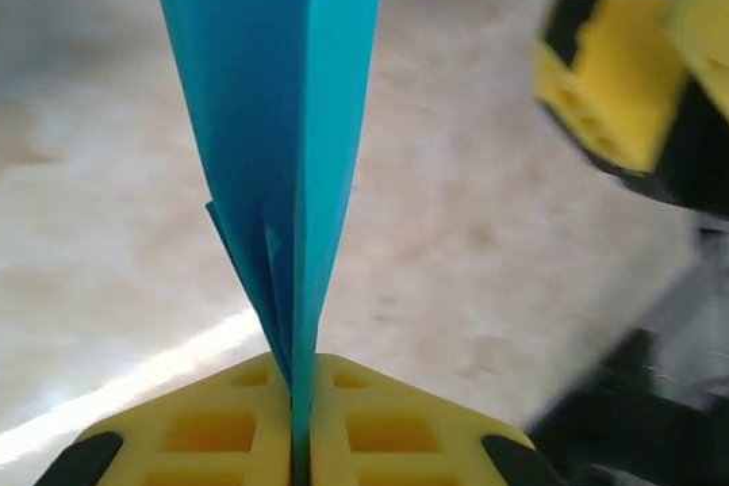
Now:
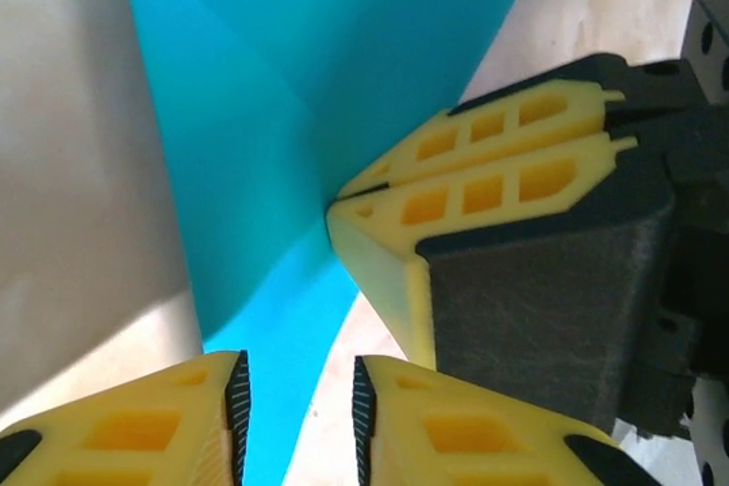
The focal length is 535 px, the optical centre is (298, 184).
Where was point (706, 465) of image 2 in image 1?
moved
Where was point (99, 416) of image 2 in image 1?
on the gripper
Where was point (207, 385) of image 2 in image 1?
on the gripper
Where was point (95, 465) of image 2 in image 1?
on the gripper
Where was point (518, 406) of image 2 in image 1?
on the gripper
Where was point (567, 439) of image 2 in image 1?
on the gripper
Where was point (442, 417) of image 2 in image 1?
on the gripper
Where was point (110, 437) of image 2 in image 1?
on the gripper
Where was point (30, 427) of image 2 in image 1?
on the gripper
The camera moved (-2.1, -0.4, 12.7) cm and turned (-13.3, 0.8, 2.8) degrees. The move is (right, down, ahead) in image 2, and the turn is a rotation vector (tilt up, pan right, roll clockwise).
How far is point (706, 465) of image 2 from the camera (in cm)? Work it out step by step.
In image 1: it moved, so can't triangulate
Estimated depth ≈ 9.9 cm
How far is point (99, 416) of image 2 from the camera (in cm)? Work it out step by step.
In image 1: it moves with the camera, so can't triangulate
Estimated depth ≈ 7.0 cm
